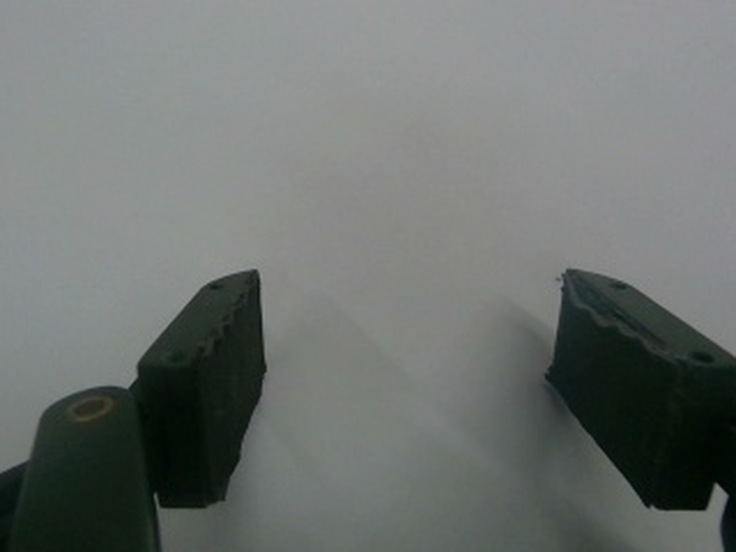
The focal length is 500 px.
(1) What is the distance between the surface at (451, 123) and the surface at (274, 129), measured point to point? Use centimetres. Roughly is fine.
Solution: The distance is about 5 centimetres.
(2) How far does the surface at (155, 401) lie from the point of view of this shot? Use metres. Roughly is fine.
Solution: It's roughly 0.06 metres from the lens.
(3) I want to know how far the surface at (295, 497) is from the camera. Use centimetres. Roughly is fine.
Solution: Maybe 10 centimetres.
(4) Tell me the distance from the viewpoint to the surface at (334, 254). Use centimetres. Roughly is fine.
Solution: The depth is 12 centimetres.
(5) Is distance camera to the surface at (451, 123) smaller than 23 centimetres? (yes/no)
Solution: yes
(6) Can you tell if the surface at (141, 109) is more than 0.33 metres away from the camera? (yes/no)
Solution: no
